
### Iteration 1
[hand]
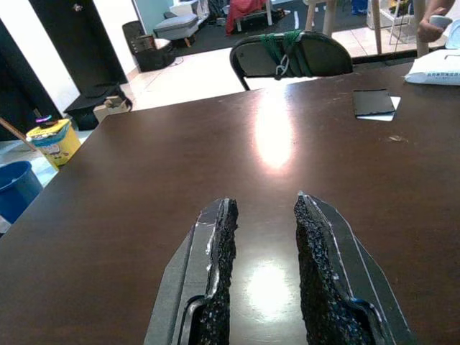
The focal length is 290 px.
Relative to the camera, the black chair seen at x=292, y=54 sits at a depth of 0.840 m.

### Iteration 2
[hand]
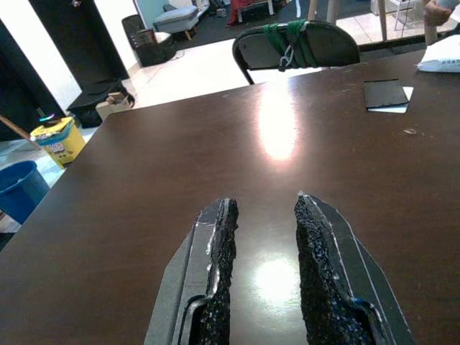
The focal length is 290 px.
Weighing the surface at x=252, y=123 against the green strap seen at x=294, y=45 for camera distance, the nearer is the surface at x=252, y=123.
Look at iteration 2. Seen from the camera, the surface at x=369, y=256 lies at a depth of 0.076 m.
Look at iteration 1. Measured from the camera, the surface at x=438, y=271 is 0.244 m away.
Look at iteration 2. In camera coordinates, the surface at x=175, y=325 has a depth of 0.062 m.
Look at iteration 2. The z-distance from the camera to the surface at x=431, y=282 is 0.232 m.
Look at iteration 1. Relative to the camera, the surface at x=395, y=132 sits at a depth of 0.407 m.
